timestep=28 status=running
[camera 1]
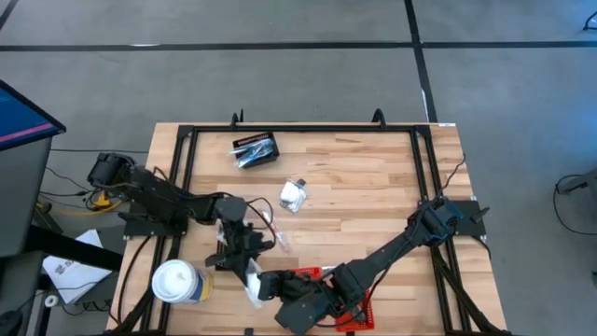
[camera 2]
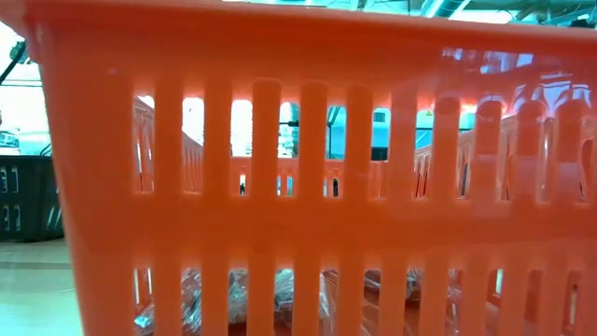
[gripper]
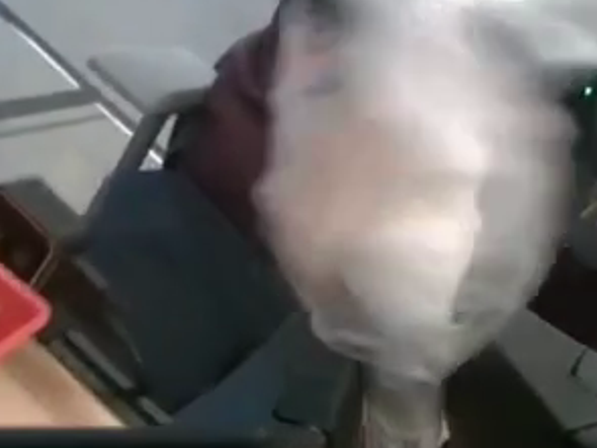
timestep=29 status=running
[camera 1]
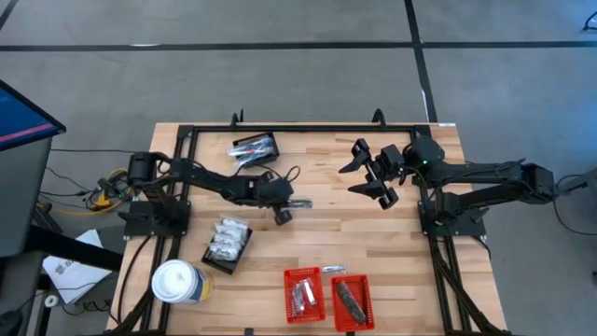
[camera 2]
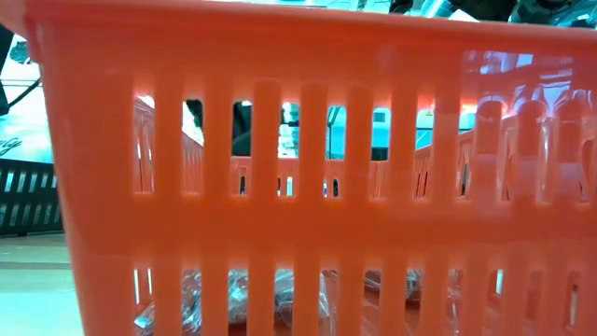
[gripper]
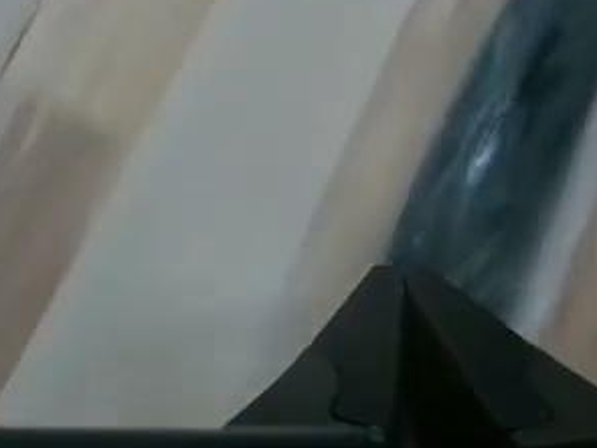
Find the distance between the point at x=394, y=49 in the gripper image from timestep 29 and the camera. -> 14.7 cm
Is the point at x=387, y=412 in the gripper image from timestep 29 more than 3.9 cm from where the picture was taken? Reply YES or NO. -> YES
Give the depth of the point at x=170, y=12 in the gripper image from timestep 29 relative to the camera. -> 15.6 cm
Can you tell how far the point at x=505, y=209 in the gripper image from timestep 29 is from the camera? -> 13.6 cm
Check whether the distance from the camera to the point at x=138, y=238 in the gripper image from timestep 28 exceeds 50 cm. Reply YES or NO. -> YES
